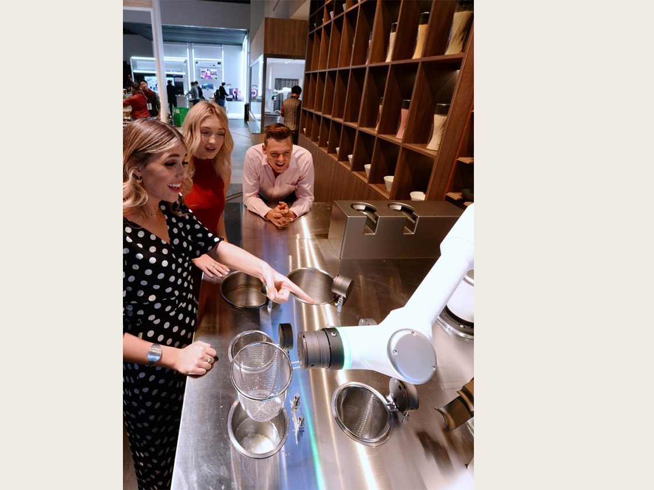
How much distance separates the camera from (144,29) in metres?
12.1

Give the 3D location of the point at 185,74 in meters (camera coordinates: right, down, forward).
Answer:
(-6.79, -8.17, 16.49)

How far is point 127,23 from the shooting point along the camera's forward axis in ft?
31.5

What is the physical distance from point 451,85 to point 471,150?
62cm

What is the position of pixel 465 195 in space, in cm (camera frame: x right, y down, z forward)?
(79, -28, 209)

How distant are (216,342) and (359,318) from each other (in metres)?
0.50

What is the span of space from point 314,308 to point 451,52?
71.0 inches

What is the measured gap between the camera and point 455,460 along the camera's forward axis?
2.77 ft

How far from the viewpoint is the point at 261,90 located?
30.1ft

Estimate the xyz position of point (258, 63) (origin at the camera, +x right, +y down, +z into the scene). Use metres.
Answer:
(-1.93, -5.12, 9.84)

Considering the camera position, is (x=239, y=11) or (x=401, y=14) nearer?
(x=401, y=14)

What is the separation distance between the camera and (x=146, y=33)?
523 inches

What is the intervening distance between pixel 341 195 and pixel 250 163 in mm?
1788

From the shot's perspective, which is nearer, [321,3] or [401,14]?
[401,14]

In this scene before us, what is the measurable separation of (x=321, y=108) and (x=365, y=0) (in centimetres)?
176

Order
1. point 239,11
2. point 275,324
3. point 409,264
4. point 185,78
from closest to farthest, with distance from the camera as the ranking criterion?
point 275,324 → point 409,264 → point 239,11 → point 185,78

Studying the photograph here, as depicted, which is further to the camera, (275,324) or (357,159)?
(357,159)

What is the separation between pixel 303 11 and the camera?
660 centimetres

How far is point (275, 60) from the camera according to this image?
791 cm

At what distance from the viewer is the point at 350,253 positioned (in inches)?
68.1

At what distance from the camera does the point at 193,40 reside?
15607mm

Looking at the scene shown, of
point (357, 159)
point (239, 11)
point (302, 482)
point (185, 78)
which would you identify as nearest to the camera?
point (302, 482)

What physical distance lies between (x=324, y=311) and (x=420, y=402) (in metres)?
0.45
